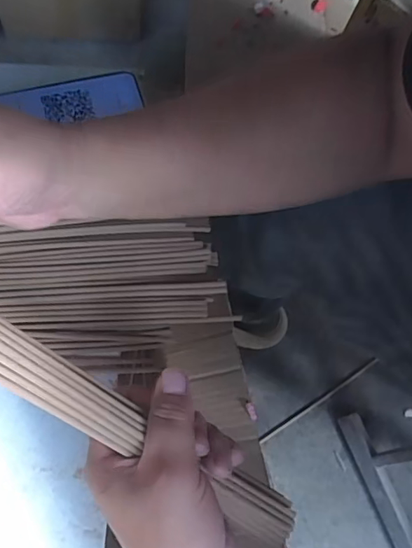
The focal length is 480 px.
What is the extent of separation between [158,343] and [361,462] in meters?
0.549

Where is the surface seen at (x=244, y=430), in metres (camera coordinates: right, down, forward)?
(0.038, 0.174, 0.530)

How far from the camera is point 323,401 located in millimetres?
836

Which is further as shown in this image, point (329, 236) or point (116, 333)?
point (329, 236)

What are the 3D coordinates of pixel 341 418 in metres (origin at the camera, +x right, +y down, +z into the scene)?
(0.212, 0.242, 0.821)

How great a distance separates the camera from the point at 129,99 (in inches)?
18.48

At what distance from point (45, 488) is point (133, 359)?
0.119 m

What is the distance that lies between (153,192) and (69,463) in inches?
8.39

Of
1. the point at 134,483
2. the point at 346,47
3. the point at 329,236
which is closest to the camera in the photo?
the point at 134,483

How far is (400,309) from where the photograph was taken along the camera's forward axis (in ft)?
1.482

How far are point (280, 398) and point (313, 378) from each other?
0.225 feet

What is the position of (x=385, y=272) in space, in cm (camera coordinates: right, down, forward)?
(14.4, 0.3, 43.7)

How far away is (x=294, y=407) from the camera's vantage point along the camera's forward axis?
83.0 centimetres

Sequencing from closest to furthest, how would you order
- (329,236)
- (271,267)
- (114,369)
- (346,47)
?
1. (346,47)
2. (114,369)
3. (329,236)
4. (271,267)

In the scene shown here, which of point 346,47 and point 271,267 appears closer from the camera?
point 346,47

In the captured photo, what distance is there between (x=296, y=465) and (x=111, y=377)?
51.5 centimetres

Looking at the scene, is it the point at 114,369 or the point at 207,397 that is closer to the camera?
the point at 114,369

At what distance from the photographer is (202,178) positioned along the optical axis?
29.5 centimetres

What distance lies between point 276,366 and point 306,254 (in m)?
0.438

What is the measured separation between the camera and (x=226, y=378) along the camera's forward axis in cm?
55.2

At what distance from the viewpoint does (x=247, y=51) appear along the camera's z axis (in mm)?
1003

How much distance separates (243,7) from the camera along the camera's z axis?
1.138 meters

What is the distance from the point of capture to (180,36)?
1094 mm
